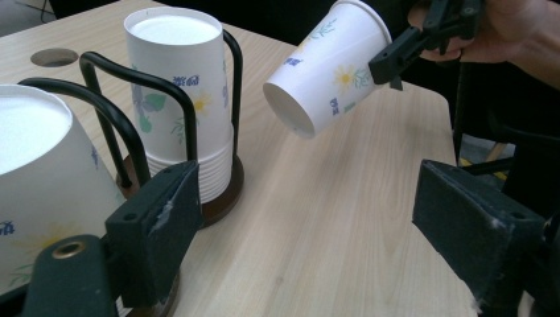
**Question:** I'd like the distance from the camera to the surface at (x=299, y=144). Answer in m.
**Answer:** about 0.324 m

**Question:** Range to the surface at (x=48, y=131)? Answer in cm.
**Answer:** about 9.9 cm

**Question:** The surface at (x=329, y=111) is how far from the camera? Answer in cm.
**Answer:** about 19.9 cm

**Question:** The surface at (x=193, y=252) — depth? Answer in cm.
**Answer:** about 21.6 cm

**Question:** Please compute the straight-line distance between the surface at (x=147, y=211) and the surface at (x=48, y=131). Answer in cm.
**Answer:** about 6.4 cm

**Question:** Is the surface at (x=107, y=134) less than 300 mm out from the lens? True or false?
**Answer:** true

